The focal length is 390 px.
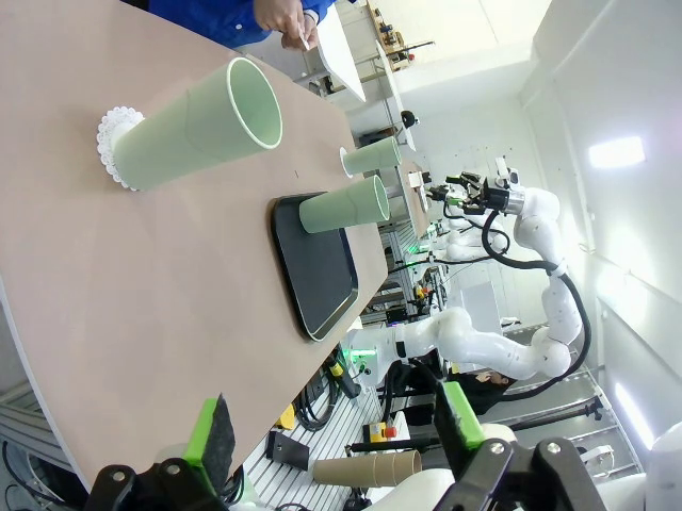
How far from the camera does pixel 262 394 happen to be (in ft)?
1.621

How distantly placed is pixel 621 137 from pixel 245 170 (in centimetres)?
331.8

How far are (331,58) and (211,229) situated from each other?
1134 mm

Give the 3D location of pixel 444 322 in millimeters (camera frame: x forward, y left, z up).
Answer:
(1118, -315, -185)

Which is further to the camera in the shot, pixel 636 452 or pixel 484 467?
pixel 636 452

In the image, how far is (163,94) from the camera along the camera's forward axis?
41.7 centimetres

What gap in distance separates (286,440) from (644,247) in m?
3.227

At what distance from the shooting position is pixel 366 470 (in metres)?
0.783

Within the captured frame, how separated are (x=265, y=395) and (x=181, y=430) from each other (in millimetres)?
166

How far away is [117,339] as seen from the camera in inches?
11.95

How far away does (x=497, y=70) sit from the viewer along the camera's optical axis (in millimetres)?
3807

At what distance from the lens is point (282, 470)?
72.3cm

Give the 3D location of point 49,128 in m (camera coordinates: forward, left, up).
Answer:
(0.260, 0.257, 0.117)

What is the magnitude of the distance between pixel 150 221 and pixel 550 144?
5.025 metres

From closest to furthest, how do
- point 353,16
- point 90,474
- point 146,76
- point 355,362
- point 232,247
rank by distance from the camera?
1. point 90,474
2. point 146,76
3. point 232,247
4. point 355,362
5. point 353,16

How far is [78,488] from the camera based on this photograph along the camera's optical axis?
0.718 metres

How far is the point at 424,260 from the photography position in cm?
277.5

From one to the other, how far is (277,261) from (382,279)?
630mm

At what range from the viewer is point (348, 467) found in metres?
0.801

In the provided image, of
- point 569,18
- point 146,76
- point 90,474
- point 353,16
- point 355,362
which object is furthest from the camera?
point 353,16

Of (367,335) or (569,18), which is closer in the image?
(367,335)

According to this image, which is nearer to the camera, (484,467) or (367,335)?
(484,467)

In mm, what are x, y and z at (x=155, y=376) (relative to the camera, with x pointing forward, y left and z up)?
(335, 179, -113)
